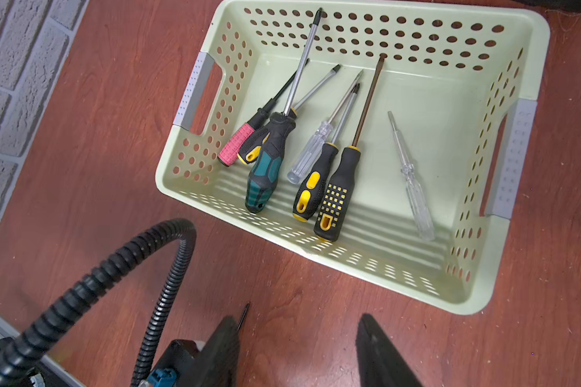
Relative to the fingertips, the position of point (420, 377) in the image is lower.
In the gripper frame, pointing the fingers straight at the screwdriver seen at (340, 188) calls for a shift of 1.4 in to the right and 1.4 in down.
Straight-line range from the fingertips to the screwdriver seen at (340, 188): 7.1 in.
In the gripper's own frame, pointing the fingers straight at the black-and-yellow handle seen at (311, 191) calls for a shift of 0.3 in to the right and 1.8 in down.
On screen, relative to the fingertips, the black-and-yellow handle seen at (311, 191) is higher.
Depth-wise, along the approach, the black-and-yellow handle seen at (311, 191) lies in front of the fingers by 7.1 in.
